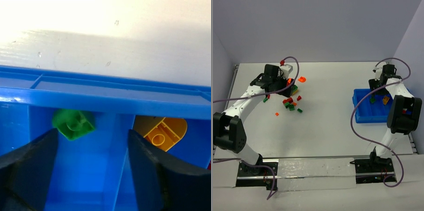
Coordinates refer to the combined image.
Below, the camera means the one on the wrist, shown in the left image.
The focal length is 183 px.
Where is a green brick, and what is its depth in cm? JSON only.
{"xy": [73, 124], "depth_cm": 17.6}
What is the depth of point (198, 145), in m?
0.185
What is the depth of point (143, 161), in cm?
9.5
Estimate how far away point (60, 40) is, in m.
0.177
